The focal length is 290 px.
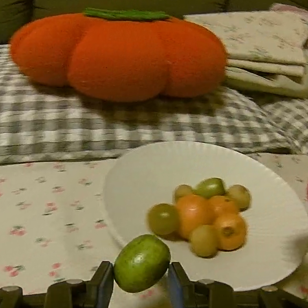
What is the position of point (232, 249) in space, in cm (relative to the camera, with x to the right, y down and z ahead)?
(7.4, 8.7, 25.5)

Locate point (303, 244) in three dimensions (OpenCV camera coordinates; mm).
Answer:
(139, 78, 234)

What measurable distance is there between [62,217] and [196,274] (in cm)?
14.4

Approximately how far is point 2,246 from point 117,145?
0.19 m

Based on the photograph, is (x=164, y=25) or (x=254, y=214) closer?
(x=254, y=214)

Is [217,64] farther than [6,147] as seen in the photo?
Yes

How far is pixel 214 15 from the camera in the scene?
0.70 meters

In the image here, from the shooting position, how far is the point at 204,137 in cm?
40.3

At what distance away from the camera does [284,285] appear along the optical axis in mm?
236

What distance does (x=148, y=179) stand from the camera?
0.31 meters

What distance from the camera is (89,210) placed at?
290 mm

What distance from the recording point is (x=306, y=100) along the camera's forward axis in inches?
22.71

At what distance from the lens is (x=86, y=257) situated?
23.9cm

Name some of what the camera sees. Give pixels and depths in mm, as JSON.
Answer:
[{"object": "green fruit", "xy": [141, 268], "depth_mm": 136}]

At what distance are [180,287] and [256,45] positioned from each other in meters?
0.60

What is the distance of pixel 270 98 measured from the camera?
24.07 inches

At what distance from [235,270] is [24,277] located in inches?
7.02

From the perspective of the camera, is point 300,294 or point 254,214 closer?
point 300,294
